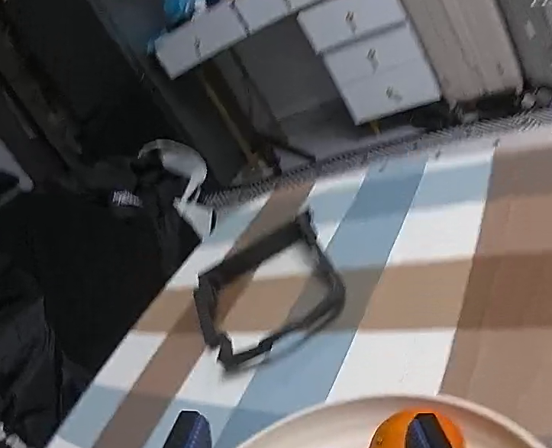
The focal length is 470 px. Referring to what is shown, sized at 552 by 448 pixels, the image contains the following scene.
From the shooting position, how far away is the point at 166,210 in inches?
33.99

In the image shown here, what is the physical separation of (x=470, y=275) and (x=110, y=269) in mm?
597

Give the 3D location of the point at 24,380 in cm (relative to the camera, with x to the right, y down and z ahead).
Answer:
(-36.5, 20.6, 57.5)

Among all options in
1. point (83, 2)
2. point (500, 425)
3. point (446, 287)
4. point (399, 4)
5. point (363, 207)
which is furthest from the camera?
point (83, 2)

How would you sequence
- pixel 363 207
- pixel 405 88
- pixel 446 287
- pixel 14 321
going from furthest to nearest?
pixel 405 88 → pixel 14 321 → pixel 363 207 → pixel 446 287

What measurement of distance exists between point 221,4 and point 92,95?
821 mm

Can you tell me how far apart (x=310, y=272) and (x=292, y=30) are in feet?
6.368

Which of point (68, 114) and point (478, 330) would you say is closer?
point (478, 330)

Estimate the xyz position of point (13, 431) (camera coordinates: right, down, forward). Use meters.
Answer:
(-0.392, 0.281, 0.557)

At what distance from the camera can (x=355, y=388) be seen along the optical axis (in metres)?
0.248

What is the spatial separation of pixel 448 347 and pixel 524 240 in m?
0.096

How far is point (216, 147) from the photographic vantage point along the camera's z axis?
7.151 ft

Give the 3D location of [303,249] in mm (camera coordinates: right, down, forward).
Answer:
(24, 23, 408)

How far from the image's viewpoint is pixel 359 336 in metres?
0.281

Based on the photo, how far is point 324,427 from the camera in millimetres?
208

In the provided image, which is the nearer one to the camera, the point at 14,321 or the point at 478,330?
the point at 478,330

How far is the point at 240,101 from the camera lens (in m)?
2.245

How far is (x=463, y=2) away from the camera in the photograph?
4.328 feet

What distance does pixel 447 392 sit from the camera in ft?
0.699

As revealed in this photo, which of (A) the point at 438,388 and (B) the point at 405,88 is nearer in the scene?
(A) the point at 438,388

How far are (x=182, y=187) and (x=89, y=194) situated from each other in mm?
193

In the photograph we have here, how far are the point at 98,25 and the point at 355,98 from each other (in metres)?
1.146

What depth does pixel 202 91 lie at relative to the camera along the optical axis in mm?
2172
